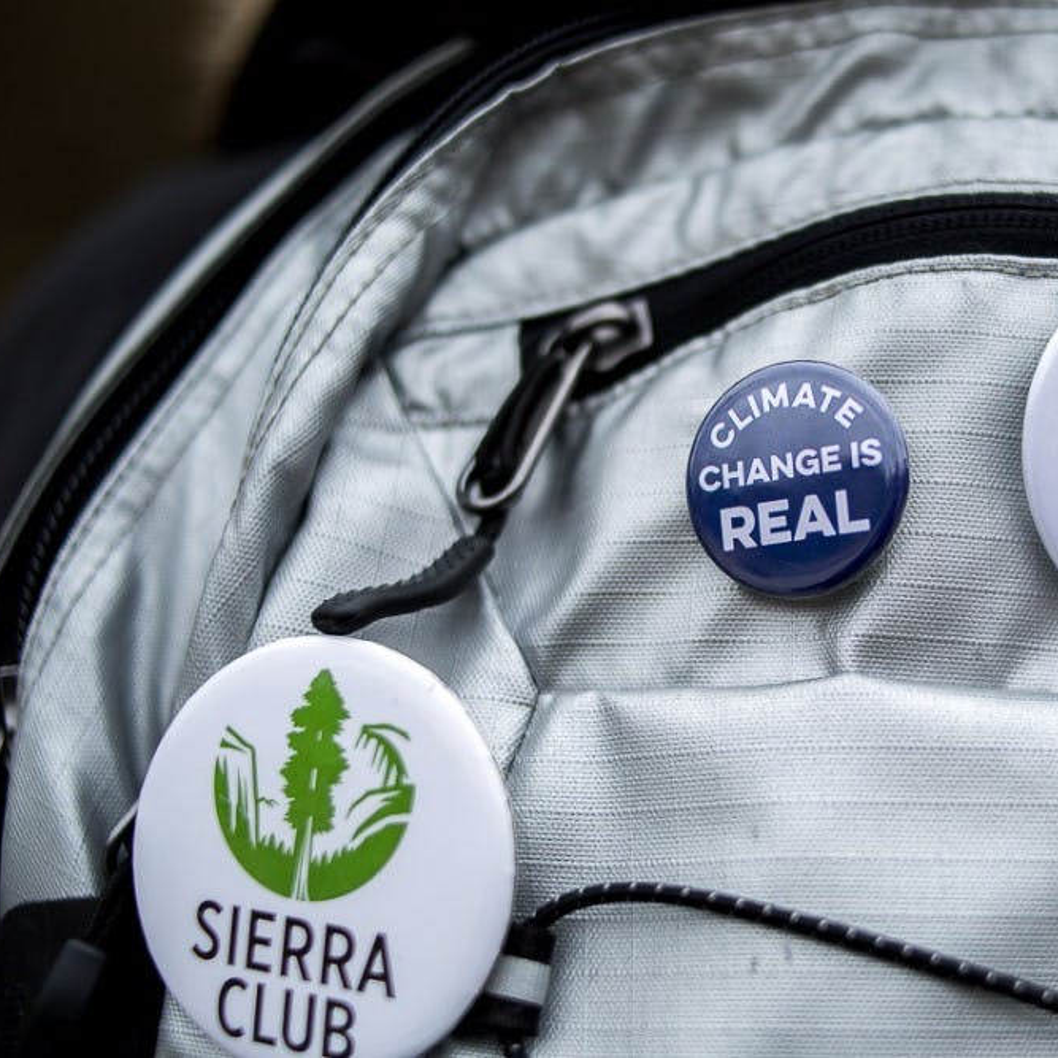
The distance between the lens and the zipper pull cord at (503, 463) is 32 cm.
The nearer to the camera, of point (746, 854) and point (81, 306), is point (746, 854).
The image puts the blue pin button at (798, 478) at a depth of 30 cm.
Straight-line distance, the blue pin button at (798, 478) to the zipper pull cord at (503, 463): 5 cm.
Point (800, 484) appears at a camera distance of 30 cm.
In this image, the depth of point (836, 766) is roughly 30 cm.
